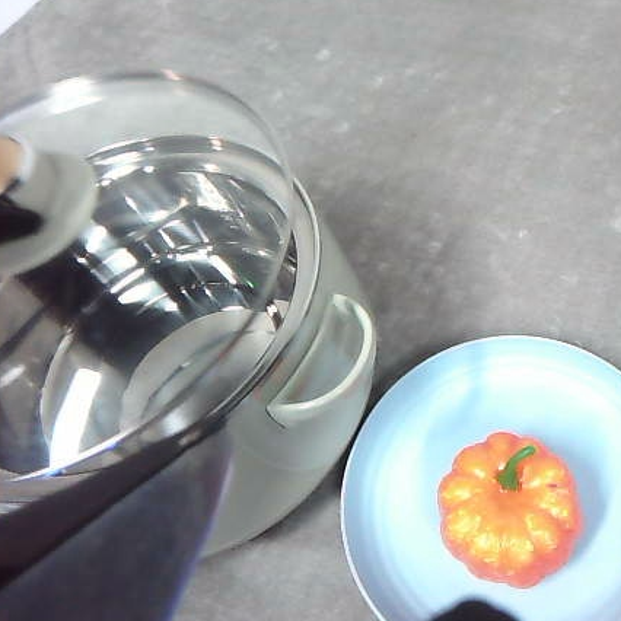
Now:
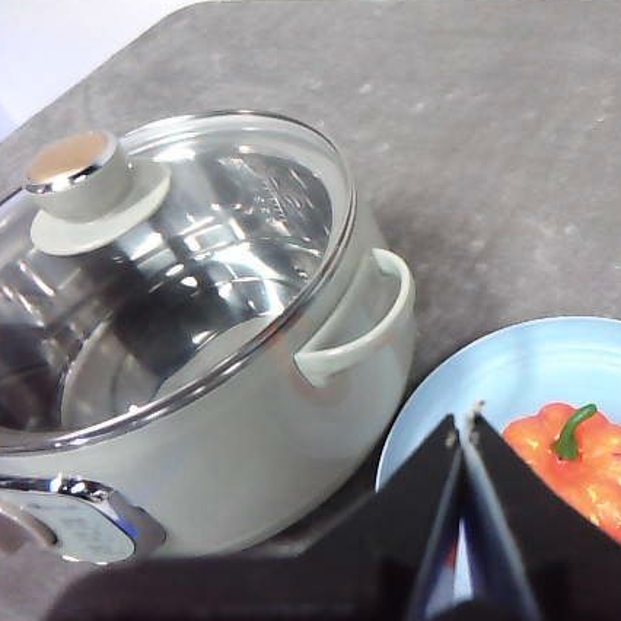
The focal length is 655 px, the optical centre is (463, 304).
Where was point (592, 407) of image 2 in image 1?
[533, 448]
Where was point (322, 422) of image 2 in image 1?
[293, 452]
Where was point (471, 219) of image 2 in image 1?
[429, 217]
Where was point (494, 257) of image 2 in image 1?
[451, 260]
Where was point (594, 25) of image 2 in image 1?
out of view
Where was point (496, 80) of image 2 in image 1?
[456, 56]
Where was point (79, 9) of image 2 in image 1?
out of view
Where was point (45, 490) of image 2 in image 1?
hidden
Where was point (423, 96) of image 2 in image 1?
[382, 70]
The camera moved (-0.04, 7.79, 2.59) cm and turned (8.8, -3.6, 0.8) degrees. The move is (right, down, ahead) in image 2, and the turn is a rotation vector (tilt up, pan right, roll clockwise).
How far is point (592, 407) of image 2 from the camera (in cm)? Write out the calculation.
In image 1: (533, 448)
Lens distortion: small
Corrected for the turn = (533, 448) rotated by (-8.8, 3.6, -0.8) degrees = (582, 559)
Shift in y = 559 - 407 = 152 px
Pixels from centre = 559 - 304 = 255 px
Depth = (focal length * move down - pixels from centre * move ahead) / shift = (655 * 7.79 - 255 * 2.59) / 152 = (5102.45 - 660.45) / 152 = 4442 / 152 = 29.2 cm
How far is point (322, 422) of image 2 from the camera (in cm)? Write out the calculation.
In image 1: (293, 452)
Lens distortion: small
Corrected for the turn = (293, 452) rotated by (-8.8, 3.6, -0.8) degrees = (332, 562)
Shift in y = 562 - 422 = 140 px
Pixels from centre = 562 - 304 = 258 px
Depth = (focal length * move down - pixels from centre * move ahead) / shift = (655 * 7.79 - 258 * 2.59) / 140 = (5102.45 - 668.22) / 140 = 4434.23 / 140 = 31.7 cm
